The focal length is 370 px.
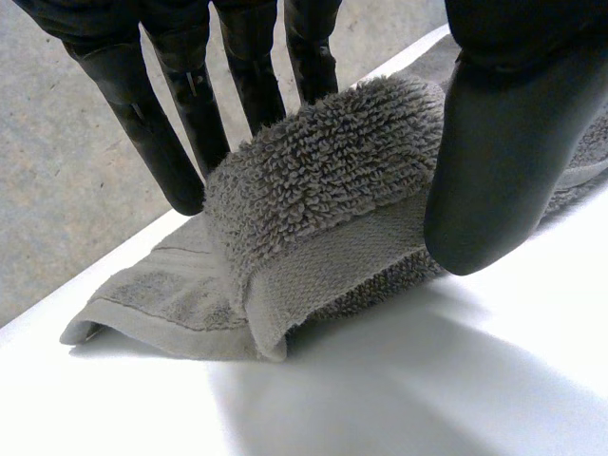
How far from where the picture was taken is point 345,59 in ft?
2.191

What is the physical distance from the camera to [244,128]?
670 millimetres

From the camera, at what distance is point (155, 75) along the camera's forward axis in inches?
23.78

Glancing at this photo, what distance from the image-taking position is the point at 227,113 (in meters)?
0.654
